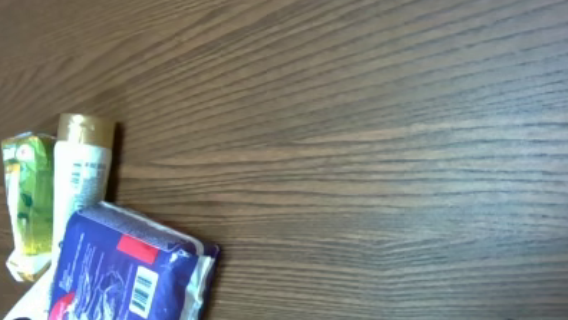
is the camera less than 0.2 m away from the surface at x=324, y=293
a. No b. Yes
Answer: a. No
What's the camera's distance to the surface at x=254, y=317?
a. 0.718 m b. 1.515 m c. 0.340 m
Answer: c. 0.340 m
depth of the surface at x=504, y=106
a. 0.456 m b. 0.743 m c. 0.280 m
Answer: c. 0.280 m
